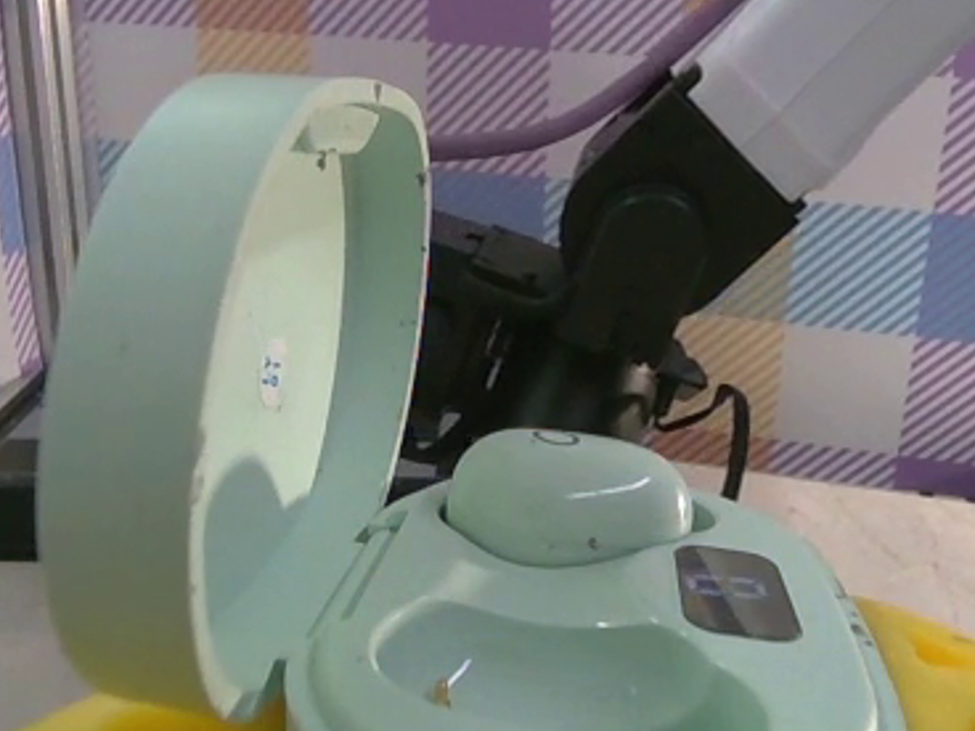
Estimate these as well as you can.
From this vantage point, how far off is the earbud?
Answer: Maybe 80 mm.
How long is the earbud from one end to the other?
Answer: I make the earbud about 19 mm.
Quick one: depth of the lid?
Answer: Somewhere near 52 mm.
